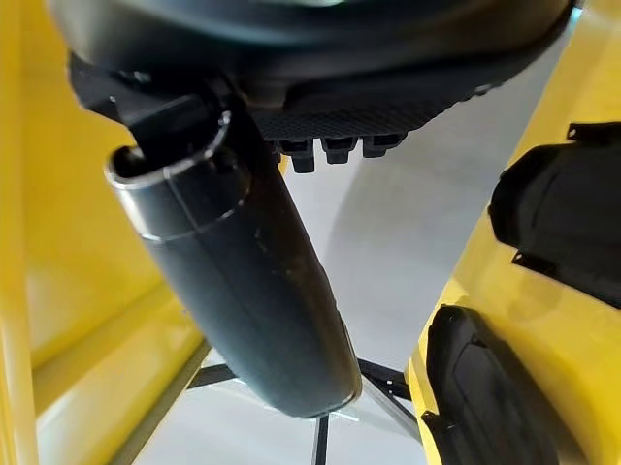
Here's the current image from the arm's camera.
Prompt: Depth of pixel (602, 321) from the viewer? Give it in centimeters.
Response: 24.4 cm

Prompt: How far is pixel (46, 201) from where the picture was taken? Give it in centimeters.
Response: 11.1 cm

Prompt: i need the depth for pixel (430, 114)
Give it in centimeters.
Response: 7.0 cm

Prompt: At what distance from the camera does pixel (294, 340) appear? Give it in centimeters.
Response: 6.7 cm

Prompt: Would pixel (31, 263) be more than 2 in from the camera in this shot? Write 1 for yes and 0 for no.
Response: 1

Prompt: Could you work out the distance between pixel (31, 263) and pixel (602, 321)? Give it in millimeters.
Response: 383 mm

